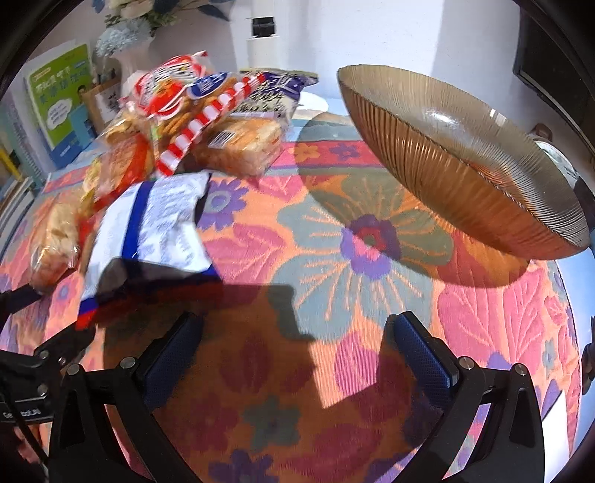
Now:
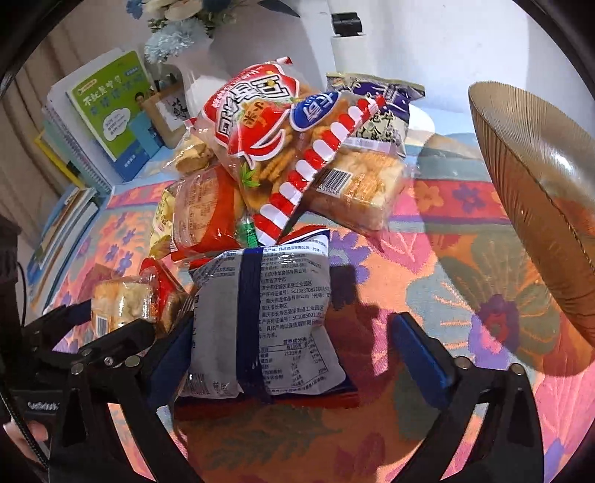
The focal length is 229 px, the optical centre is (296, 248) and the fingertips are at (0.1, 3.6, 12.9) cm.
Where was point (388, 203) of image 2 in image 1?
[264, 151]
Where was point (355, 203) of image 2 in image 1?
[235, 151]
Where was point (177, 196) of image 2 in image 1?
[104, 159]
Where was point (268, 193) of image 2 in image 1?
[167, 144]
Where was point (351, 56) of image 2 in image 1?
[262, 54]
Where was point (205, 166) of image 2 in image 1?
[129, 137]
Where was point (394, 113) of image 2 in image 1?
[284, 94]
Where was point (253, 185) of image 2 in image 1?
[157, 138]
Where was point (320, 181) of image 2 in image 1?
[210, 139]
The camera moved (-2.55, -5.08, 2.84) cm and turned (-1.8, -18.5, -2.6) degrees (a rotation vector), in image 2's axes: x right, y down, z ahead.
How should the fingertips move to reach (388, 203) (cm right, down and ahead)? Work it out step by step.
In image 1: (264, 151)
Lens distortion: too large to triangulate
Depth by eye ~ 12.4 cm
Right of the camera ~ 5.4 cm
Down from the camera ~ -2.6 cm
From the fingertips = (right, down, depth) - fingertips = (5.4, -2.6, 12.4) - (0.1, 3.6, 12.9) = (5.3, -6.2, -0.5) cm
Between the fingers? no
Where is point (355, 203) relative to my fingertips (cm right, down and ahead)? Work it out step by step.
In image 1: (235, 151)
Lens distortion: too large to triangulate
Depth by eye ~ 12.8 cm
Right of the camera = (x - centre x) * depth / focal length = (355 - 296) * 12.8 / 229 = 3.3 cm
Down from the camera = (y - centre y) * depth / focal length = (203 - 248) * 12.8 / 229 = -2.5 cm
From the fingertips = (right, down, depth) - fingertips = (3.3, -2.5, 12.8) - (0.1, 3.6, 12.9) = (3.2, -6.1, -0.1) cm
Between the fingers? no
